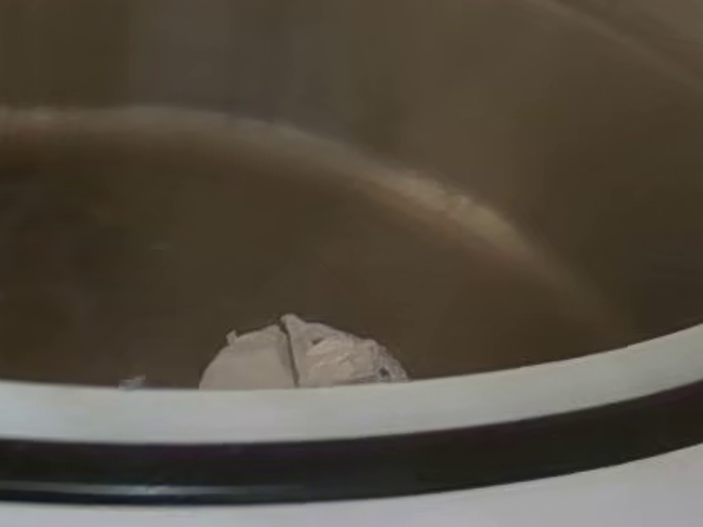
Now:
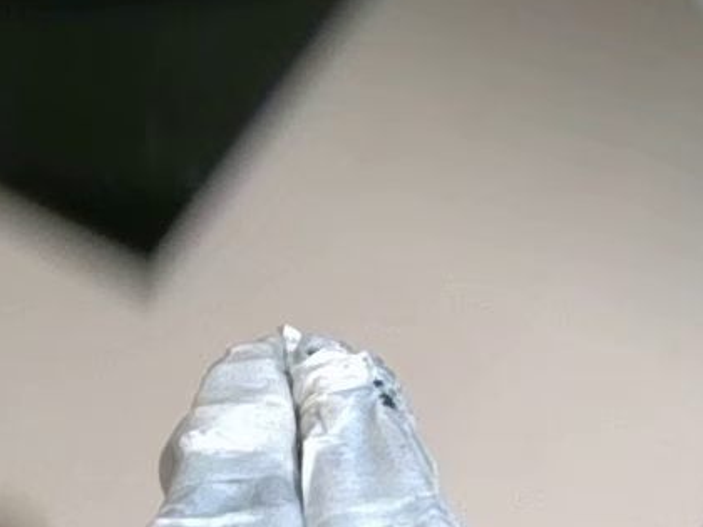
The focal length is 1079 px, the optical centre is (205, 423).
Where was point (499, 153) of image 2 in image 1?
out of view
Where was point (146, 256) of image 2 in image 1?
out of view
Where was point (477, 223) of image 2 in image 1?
out of view
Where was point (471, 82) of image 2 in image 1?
out of view
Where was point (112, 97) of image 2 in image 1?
out of view
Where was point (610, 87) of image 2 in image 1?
out of view
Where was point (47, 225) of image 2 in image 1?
out of view
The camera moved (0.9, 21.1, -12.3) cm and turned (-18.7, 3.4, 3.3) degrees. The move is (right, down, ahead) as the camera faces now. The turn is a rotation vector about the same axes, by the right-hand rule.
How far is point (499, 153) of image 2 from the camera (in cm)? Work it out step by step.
Match in image 1: out of view, so can't triangulate
Depth ≈ 31.8 cm
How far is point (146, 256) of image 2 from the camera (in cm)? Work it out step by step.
Match in image 1: out of view, so can't triangulate
Depth ≈ 29.5 cm
